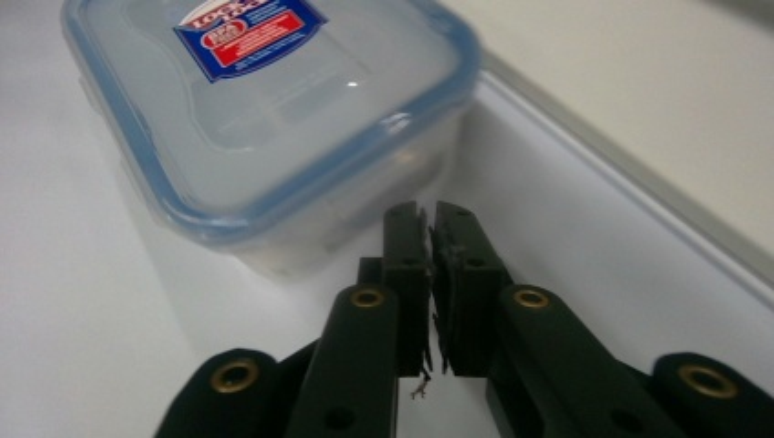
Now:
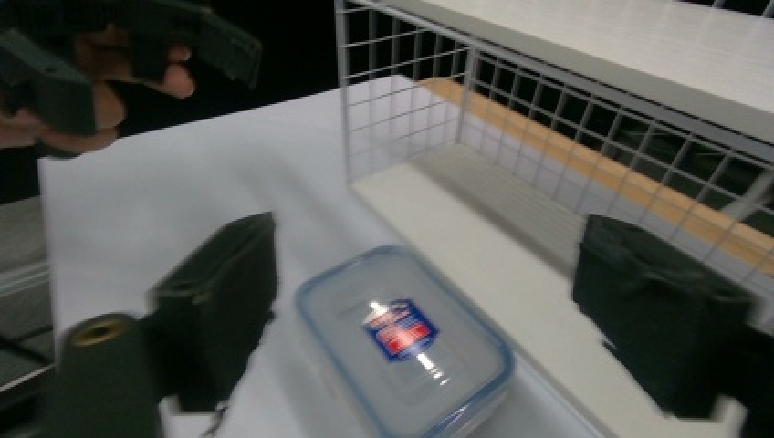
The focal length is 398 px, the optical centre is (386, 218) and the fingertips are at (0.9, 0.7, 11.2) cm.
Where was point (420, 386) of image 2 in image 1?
[267, 116]
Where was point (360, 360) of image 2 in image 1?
[158, 84]
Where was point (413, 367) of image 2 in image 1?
[259, 85]
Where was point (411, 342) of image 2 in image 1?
[265, 43]
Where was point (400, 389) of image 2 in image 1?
[226, 124]
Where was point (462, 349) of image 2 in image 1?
[367, 46]
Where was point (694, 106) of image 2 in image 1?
out of view
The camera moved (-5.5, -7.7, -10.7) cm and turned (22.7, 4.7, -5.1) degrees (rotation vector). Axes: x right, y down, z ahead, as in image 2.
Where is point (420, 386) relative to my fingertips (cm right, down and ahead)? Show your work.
In image 1: (267, 116)
Lens distortion: small
With the camera's turn undone = (267, 116) rotated by (-22.7, -4.7, 5.1) degrees = (236, 264)
Disparity in x = 236 - 420 = -184 px
Pixels from centre = 236 - 386 = -150 px
Depth = (focal length × move right - pixels from centre × move ahead) / disparity = (398 × (-5.5) - (-150) × (-10.7)) / (-184) = (-2189 - 1605) / (-184) = -3794 / (-184) = 20.6 cm
Right of the camera = (x - centre x) × depth / focal length = (420 - 386) × 20.6 / 398 = 1.8 cm
Down from the camera = (y - centre y) × depth / focal length = (386 - 218) × 20.6 / 398 = 8.7 cm
From the fingertips = (right, down, depth) - fingertips = (1.8, 8.7, 20.6) - (0.9, 0.7, 11.2) = (0.9, 8.0, 9.4) cm
If I closed now, would that point be between the fingertips? no
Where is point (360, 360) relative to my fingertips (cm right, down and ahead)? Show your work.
In image 1: (158, 84)
Lens distortion: small
With the camera's turn undone = (158, 84) rotated by (-22.7, -4.7, 5.1) degrees = (134, 223)
Disparity in x = 134 - 360 = -226 px
Pixels from centre = 134 - 386 = -252 px
Depth = (focal length × move right - pixels from centre × move ahead) / disparity = (398 × (-5.5) - (-252) × (-10.7)) / (-226) = (-2189 - 2696.4) / (-226) = -4885.4 / (-226) = 21.6 cm
Right of the camera = (x - centre x) × depth / focal length = (360 - 386) × 21.6 / 398 = -1.4 cm
Down from the camera = (y - centre y) × depth / focal length = (360 - 218) × 21.6 / 398 = 7.7 cm
From the fingertips = (right, down, depth) - fingertips = (-1.4, 7.7, 21.6) - (0.9, 0.7, 11.2) = (-2.3, 7.0, 10.4) cm
If I closed now, would that point be between the fingertips? no
